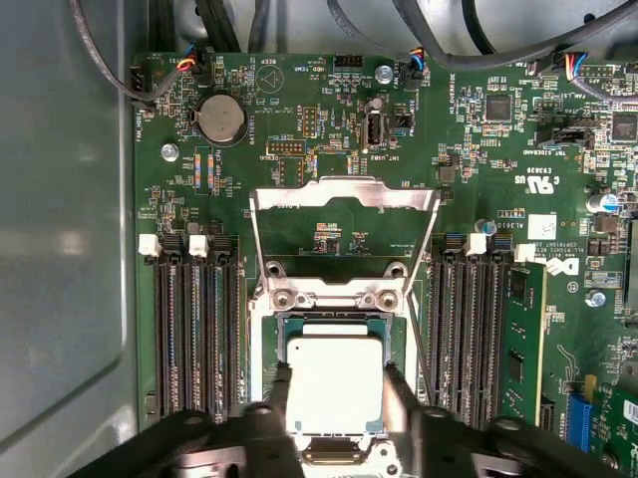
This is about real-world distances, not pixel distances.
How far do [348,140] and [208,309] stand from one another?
9.9 centimetres

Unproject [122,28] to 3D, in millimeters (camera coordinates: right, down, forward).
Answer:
(-83, -93, 167)

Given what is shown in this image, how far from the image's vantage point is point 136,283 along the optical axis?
180 millimetres

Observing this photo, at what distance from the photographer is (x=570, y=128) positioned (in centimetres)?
17.0

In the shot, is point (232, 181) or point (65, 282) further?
point (232, 181)

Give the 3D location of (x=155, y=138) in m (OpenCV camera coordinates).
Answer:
(-0.073, -0.049, 0.178)

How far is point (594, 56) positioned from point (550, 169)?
6.4 cm

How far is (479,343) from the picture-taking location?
0.592 feet

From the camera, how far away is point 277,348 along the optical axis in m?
0.180

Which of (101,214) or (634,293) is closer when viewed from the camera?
(101,214)

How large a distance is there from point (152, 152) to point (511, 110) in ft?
0.540

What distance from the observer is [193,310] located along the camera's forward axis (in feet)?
0.591

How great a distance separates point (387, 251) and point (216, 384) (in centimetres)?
10.1

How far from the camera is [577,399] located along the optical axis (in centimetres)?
18.2

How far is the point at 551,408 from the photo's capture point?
182 mm

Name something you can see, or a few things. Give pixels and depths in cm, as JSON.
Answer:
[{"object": "green circuit board", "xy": [330, 149], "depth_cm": 17.9}, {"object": "cpu", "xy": [334, 397], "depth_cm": 17.7}]

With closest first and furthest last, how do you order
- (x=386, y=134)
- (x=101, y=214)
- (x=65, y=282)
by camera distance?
(x=65, y=282) < (x=101, y=214) < (x=386, y=134)

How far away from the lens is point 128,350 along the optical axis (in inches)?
6.99
